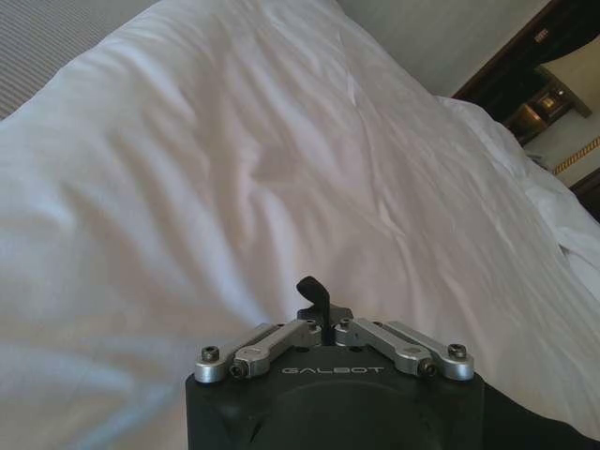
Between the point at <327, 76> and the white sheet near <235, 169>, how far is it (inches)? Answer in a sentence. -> The direct distance between the white sheet near <235, 169> and the point at <327, 76> works out to 16.8 inches.
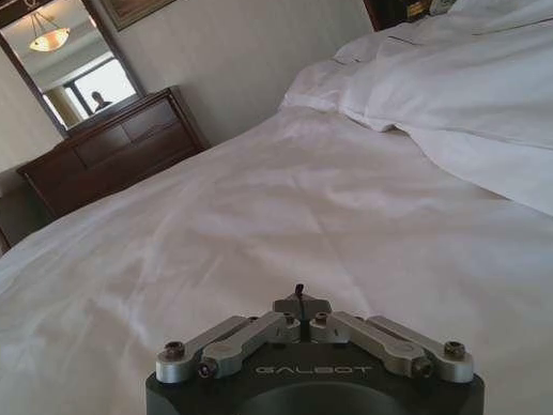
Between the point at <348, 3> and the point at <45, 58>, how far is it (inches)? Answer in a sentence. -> The direct distance between the point at <45, 58> and the point at <348, 3> works out to 89.1 inches.
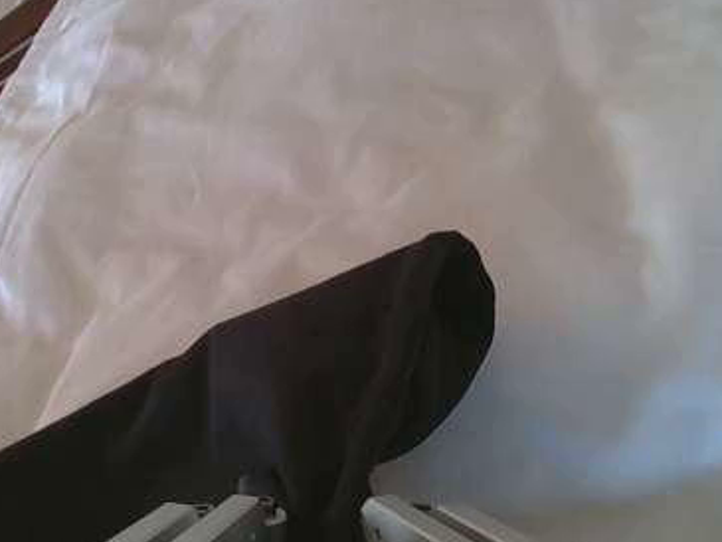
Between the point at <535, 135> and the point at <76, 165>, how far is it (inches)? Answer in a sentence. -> The direct distance between the point at <76, 165> and the point at <535, 135> works out to 14.3 inches.
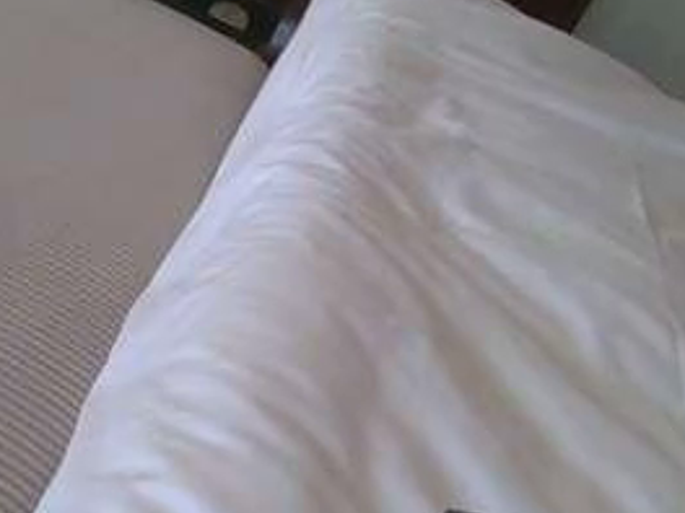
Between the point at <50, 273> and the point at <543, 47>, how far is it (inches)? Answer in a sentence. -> The direct distance between the point at <543, 47> and the point at <50, 273> works out to 30.2 inches.
